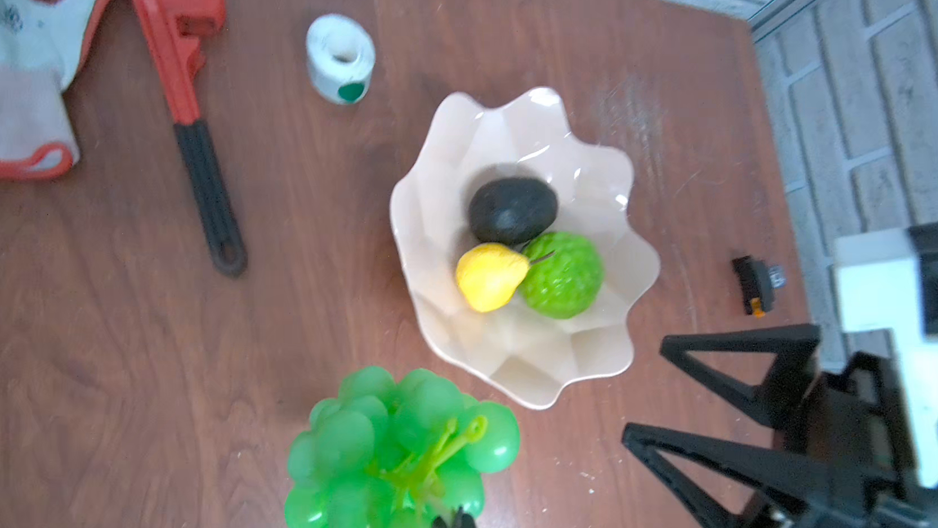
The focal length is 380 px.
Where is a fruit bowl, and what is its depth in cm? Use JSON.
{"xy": [526, 385], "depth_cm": 31.0}
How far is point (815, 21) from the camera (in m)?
0.57
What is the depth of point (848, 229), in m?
0.56
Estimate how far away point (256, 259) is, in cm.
30.0
